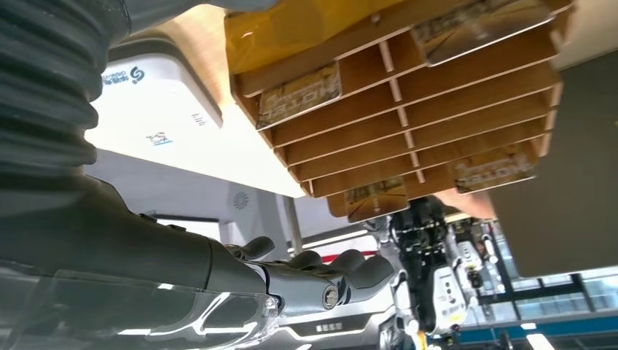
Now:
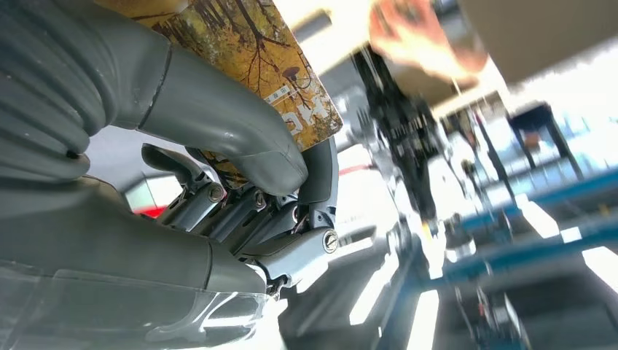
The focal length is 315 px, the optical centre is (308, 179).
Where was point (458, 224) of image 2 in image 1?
[455, 335]
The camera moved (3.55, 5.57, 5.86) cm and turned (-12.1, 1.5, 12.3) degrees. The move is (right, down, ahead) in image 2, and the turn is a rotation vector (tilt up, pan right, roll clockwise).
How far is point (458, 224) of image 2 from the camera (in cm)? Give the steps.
Same point in image 1: (455, 335)
Lens distortion: small
Corrected for the turn = (455, 335) rotated by (12.1, -1.5, -12.3) degrees = (457, 228)
Disparity in y = 228 - 224 = 4 px, too small to triangulate
Depth ≈ 221.3 cm
